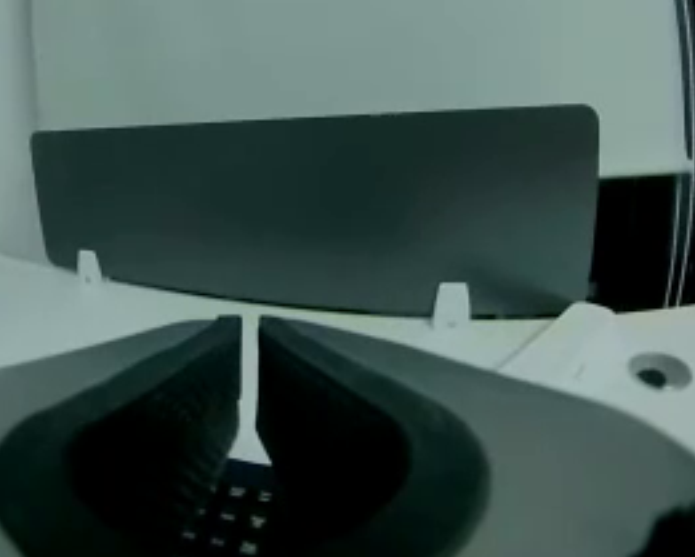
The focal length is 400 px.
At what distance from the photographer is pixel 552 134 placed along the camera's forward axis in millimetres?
401

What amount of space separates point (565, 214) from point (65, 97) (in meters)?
0.901

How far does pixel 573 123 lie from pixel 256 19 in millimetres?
489

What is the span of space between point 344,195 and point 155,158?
25.5 cm

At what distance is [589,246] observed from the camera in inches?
17.75

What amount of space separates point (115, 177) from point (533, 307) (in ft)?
1.857

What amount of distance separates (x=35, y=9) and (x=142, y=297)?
700mm

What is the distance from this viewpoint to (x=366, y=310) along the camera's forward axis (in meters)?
0.524

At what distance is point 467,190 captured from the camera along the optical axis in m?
0.439

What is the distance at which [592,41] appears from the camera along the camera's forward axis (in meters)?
0.516

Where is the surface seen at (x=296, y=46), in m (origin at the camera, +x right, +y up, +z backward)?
(-0.069, 0.360, -0.560)

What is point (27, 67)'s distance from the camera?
65.7cm

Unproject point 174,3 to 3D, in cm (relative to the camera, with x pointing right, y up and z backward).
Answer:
(-29.5, 46.9, -54.3)

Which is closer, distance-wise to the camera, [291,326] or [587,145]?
[291,326]

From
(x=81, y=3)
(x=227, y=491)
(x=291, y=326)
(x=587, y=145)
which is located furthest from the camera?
(x=81, y=3)

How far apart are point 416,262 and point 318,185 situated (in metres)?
0.144

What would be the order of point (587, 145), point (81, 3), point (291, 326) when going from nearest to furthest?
point (291, 326), point (587, 145), point (81, 3)

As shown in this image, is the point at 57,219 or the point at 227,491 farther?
the point at 57,219

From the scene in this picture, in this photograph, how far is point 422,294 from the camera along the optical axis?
502 mm

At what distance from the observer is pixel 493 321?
0.511 m

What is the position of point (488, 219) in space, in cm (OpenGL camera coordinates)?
(15.6, 5.8, -45.1)

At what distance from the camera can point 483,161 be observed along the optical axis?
0.422 metres

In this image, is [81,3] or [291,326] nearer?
[291,326]
